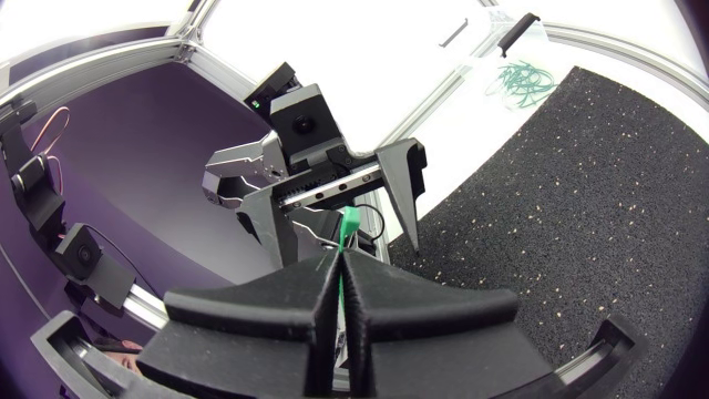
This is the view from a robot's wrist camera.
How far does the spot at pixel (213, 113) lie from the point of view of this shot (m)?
2.125
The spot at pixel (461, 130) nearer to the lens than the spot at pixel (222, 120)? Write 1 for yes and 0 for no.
1
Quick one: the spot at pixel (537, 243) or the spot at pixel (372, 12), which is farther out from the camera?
spot at pixel (372, 12)
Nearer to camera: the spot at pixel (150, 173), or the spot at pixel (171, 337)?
spot at pixel (171, 337)
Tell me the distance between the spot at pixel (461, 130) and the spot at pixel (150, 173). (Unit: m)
1.694
